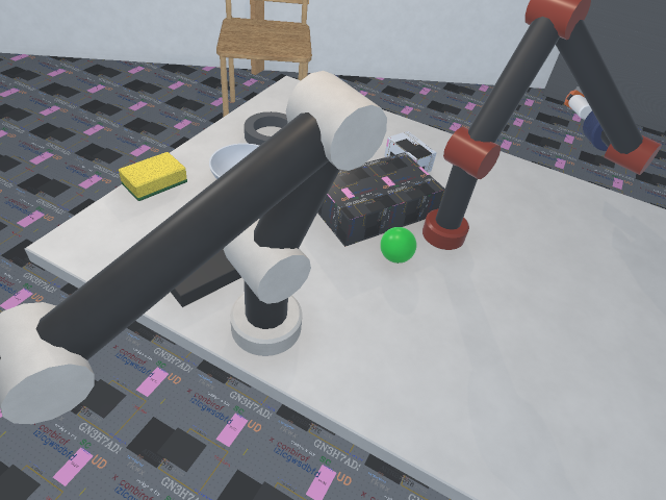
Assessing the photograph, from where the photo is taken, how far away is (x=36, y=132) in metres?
2.455

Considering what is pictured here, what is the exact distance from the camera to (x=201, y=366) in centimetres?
163.1

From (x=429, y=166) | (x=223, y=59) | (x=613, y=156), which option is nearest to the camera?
(x=613, y=156)

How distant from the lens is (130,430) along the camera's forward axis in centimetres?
145.8

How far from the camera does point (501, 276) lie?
0.792 m

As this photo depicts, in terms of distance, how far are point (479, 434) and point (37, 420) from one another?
0.467 m

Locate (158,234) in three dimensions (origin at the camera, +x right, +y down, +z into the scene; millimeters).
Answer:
(-157, -14, 450)

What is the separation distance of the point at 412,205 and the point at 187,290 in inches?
15.08

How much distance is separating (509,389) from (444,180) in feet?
1.466

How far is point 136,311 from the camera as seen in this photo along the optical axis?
44.7cm

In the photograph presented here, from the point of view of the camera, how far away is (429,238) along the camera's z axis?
2.692 feet

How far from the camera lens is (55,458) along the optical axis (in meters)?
1.382

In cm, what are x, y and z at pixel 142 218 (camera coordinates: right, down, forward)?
(-30.8, -5.1, 80.6)

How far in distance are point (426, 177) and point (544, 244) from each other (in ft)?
0.770

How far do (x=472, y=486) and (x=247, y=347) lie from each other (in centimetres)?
31.0

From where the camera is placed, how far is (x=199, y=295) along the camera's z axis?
2.280 feet

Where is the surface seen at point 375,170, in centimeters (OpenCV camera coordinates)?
(7.3, -13.8, 86.2)

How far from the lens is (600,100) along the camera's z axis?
72.5cm

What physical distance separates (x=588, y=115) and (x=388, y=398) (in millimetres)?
631

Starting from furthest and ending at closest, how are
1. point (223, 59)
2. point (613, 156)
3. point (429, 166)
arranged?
point (223, 59) → point (429, 166) → point (613, 156)

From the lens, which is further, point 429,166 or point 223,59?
point 223,59

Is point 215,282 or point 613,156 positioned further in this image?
point 613,156
